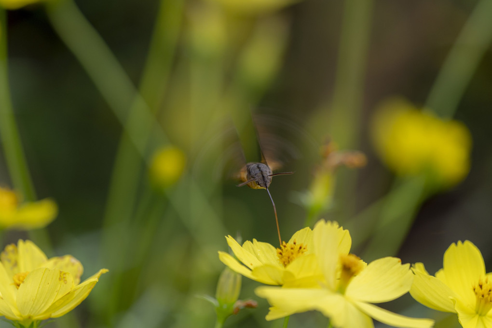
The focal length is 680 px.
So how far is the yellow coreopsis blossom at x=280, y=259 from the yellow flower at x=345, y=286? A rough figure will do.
0.03 m

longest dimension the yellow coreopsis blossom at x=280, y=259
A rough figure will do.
0.04 m

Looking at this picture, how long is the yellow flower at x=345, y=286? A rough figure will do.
0.06 m

